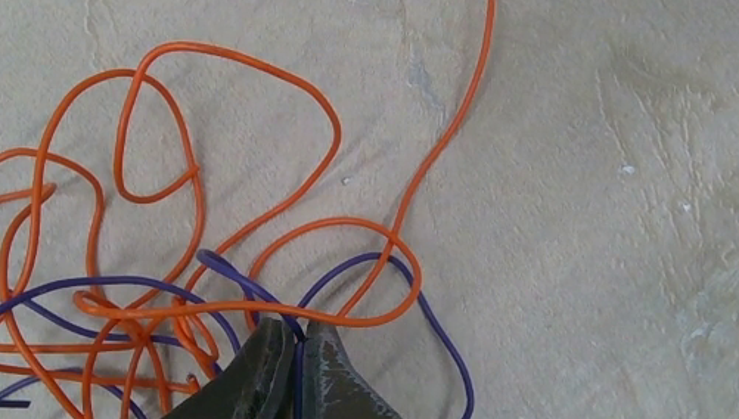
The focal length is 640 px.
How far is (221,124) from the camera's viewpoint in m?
0.18

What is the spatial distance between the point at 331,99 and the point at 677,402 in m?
0.13

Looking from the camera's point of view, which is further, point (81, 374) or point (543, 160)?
point (543, 160)

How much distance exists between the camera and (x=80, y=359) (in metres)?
0.16

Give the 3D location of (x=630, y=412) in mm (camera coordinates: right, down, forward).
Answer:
(71, 56, 176)

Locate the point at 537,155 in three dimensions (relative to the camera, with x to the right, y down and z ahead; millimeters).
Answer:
(47, -15, 183)

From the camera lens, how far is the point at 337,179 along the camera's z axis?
0.580 ft

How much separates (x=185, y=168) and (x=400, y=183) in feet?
0.20

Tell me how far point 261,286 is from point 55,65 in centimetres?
8.5

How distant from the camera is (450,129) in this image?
181 millimetres

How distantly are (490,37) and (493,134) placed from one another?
1.12 inches

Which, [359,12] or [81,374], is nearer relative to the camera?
[81,374]

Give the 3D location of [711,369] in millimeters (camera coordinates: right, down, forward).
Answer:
(95, 45, 179)

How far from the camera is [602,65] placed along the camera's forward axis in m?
0.19

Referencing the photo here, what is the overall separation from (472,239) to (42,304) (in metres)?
0.12

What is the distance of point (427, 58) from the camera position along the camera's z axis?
0.18 m

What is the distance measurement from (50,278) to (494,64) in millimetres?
137

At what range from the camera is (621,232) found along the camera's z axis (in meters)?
0.18

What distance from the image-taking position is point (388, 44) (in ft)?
0.60

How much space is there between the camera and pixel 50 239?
16.8cm
